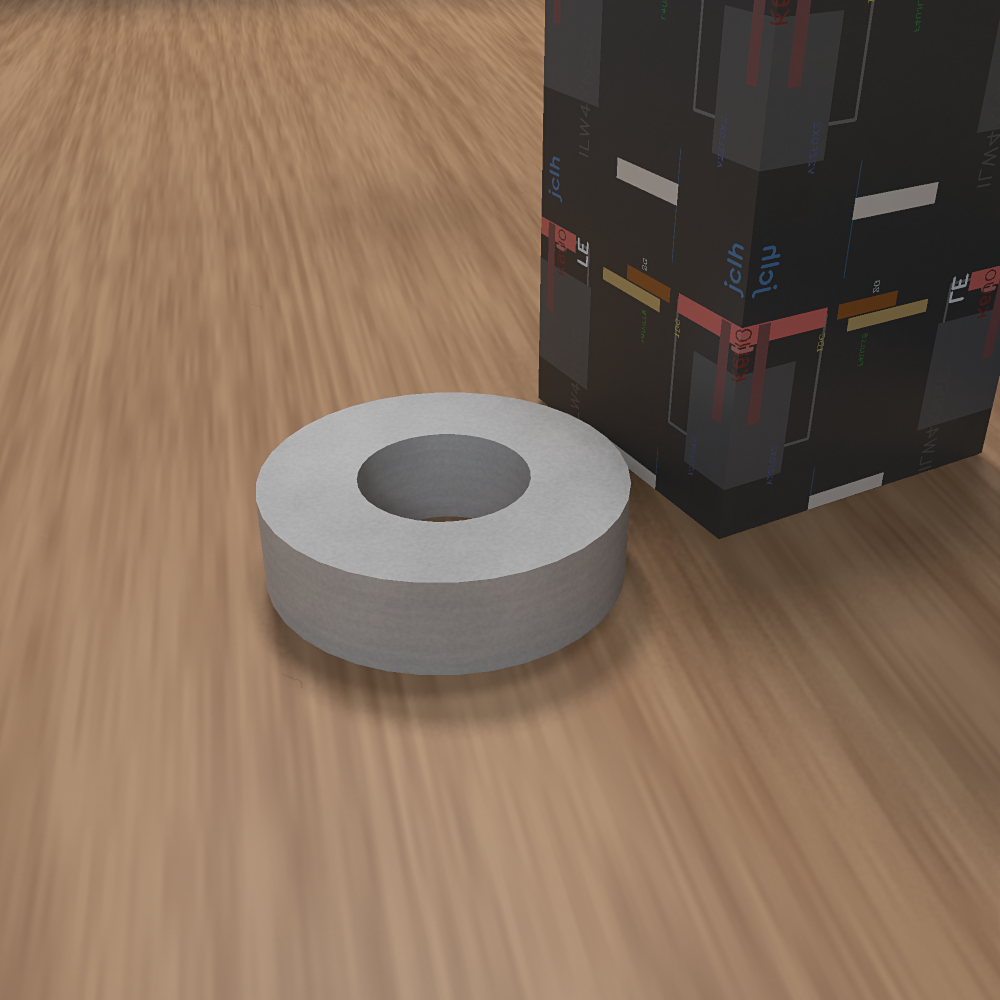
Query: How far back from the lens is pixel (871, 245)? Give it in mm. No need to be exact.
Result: about 222 mm
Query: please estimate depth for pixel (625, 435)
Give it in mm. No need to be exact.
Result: about 260 mm
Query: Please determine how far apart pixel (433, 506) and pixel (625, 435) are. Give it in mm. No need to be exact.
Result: about 45 mm
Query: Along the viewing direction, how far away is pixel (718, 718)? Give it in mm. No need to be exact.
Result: about 196 mm
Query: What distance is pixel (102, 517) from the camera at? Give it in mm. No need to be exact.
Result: about 248 mm
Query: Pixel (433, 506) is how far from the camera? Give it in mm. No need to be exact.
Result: about 246 mm
